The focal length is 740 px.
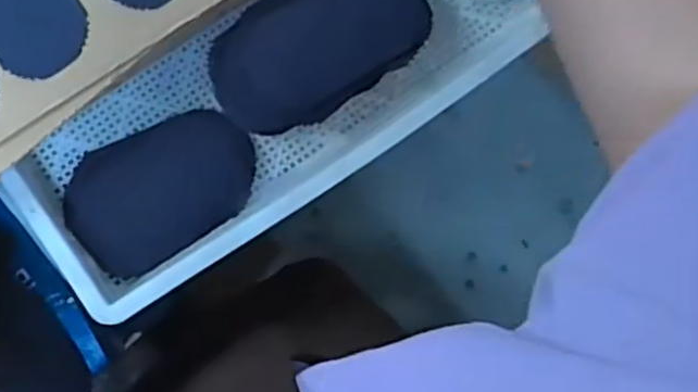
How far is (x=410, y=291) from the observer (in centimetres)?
127.0

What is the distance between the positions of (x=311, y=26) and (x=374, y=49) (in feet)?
0.16

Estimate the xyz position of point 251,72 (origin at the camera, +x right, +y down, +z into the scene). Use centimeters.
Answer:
(-7.4, -9.4, 55.6)

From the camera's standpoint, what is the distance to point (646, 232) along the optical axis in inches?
13.07

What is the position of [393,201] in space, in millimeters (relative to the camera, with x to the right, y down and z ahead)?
(64, 6, 1285)

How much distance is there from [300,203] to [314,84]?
0.09 meters

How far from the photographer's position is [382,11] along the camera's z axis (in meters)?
0.56

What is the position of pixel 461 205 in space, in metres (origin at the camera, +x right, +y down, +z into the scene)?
(0.159, 0.011, 1.193)

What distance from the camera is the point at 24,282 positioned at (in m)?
0.58

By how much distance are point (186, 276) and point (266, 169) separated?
110 mm

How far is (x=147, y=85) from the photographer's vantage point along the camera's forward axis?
54.7cm

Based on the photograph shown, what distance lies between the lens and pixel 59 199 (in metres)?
0.55

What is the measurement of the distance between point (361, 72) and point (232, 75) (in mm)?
97

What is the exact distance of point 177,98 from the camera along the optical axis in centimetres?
55.9

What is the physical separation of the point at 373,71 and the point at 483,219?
62.7cm

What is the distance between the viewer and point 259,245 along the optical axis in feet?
4.56

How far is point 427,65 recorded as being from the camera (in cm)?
61.9
